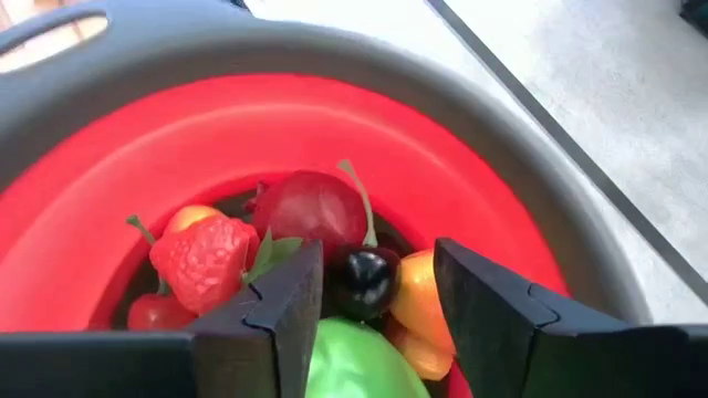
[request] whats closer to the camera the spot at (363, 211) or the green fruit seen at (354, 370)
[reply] the green fruit seen at (354, 370)
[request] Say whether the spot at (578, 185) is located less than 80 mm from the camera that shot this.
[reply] no
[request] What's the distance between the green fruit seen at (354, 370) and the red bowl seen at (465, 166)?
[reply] 79 mm
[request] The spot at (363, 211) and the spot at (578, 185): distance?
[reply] 72 mm
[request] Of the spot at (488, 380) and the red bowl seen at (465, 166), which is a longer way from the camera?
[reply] the red bowl seen at (465, 166)
